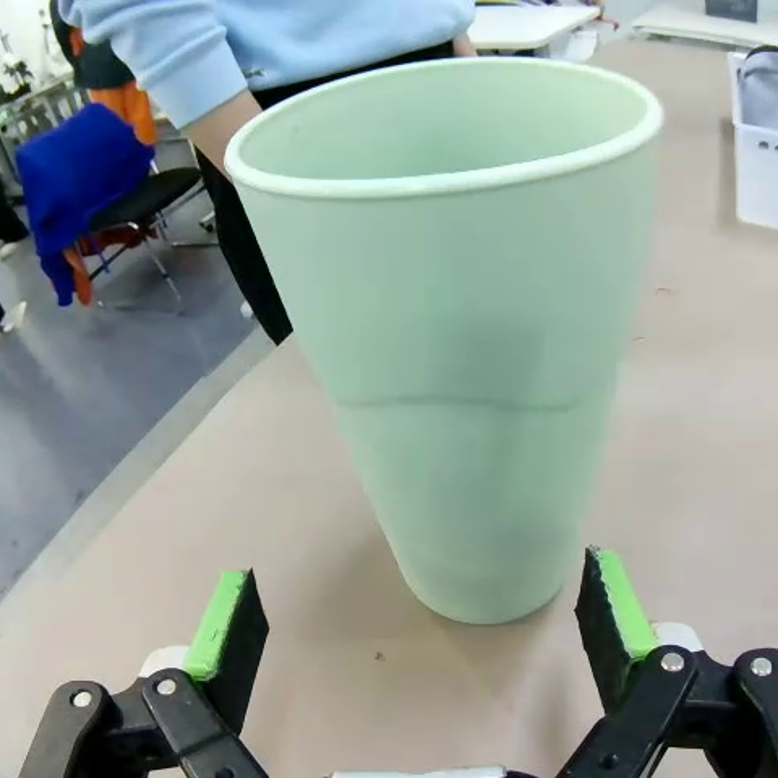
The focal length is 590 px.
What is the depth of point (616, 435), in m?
0.240
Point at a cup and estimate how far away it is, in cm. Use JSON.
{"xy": [449, 211], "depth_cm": 8.0}
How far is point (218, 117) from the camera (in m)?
0.438
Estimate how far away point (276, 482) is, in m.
0.256
